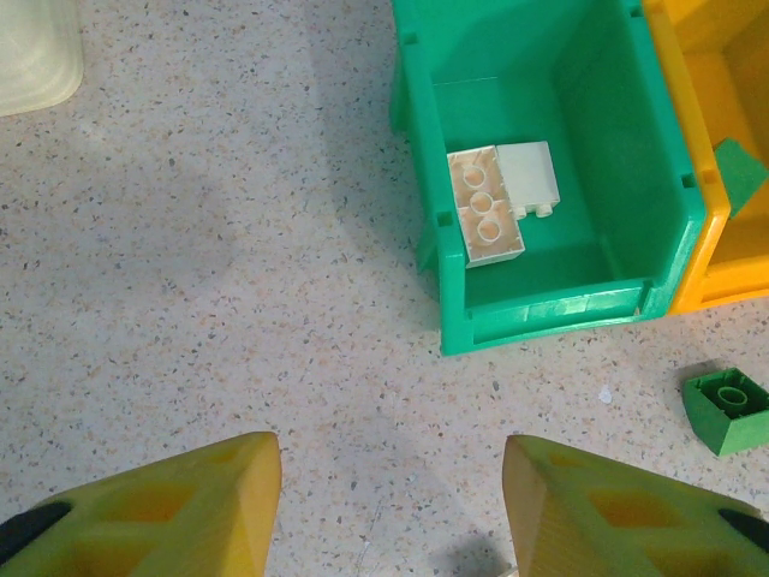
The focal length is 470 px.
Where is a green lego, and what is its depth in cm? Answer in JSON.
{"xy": [727, 408], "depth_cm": 24.4}
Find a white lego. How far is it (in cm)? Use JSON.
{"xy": [526, 171], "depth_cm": 26.9}
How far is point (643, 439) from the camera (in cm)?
26.0
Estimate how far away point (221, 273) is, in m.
0.27
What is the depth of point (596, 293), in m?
0.23
